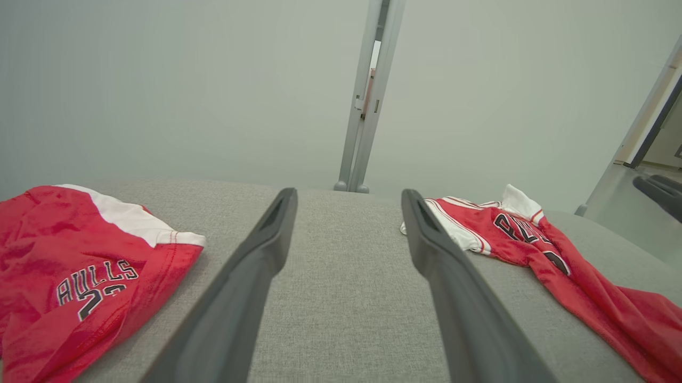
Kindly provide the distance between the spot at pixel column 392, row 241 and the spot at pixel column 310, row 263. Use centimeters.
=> 11.8 centimetres
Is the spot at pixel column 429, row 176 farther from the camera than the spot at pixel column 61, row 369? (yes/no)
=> yes
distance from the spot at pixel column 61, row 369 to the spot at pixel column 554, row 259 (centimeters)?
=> 52.0 centimetres
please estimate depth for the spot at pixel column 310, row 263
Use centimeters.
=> 28.8 centimetres
